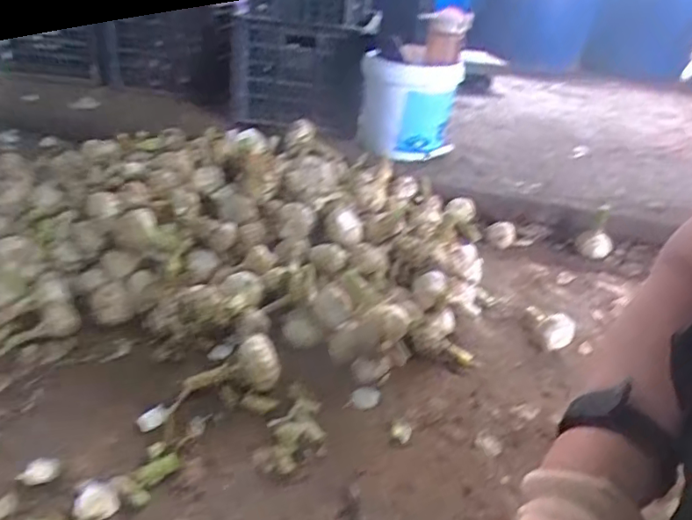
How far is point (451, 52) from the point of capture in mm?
1148

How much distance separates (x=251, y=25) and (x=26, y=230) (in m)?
0.643

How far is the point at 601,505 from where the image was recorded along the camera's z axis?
29.7 cm

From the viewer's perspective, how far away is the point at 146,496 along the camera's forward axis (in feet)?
1.868

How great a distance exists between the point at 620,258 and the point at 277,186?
0.700m

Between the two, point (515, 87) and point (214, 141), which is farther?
point (515, 87)

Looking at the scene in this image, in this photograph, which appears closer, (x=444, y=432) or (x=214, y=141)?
(x=444, y=432)

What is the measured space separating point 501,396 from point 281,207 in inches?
18.93

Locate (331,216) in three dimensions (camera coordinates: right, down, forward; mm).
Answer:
(-25, -76, 957)

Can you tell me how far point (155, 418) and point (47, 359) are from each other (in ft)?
0.660

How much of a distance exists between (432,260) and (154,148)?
0.753m

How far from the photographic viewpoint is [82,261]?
0.830m

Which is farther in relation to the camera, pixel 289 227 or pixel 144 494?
pixel 289 227

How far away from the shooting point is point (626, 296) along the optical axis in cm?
97.3

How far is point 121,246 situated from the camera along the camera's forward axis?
0.838 meters

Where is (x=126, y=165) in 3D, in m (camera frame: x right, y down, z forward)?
(-0.408, -0.176, 1.014)

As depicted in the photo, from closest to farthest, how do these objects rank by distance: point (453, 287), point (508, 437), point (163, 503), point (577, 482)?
point (577, 482) < point (163, 503) < point (508, 437) < point (453, 287)

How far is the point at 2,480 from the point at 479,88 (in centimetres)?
173.1

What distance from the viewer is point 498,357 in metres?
0.816

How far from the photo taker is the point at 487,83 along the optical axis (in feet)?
6.241

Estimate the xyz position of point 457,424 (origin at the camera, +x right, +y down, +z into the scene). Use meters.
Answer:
(0.140, 0.208, 0.687)

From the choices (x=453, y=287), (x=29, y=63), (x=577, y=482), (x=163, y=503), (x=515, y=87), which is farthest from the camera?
(x=515, y=87)

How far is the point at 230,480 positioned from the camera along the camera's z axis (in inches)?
23.70
